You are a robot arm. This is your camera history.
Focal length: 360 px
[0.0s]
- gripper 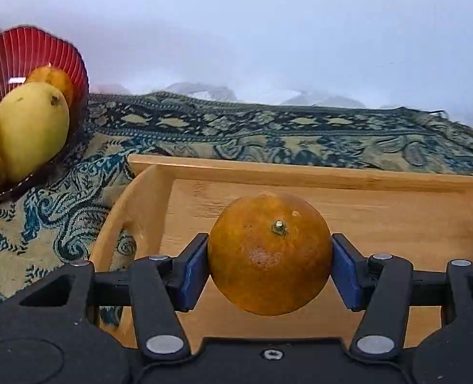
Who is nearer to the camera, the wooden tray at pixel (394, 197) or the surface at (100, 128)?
The wooden tray at pixel (394, 197)
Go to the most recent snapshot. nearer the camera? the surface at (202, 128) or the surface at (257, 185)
The surface at (257, 185)
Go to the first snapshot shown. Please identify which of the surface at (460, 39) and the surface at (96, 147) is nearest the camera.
The surface at (96, 147)
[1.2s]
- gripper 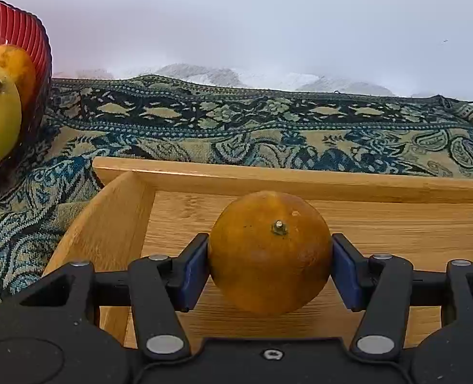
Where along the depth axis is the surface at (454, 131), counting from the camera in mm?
335 mm
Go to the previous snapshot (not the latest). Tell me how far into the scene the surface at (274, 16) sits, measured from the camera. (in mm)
457 mm
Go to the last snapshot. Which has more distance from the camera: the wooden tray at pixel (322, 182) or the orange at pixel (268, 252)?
The wooden tray
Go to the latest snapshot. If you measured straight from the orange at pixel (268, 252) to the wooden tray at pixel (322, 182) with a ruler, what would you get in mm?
114 mm
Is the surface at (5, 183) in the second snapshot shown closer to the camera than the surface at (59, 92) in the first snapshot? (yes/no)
Yes
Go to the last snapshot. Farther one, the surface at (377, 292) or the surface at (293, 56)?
The surface at (293, 56)
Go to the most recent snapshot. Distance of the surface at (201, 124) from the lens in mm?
309 mm
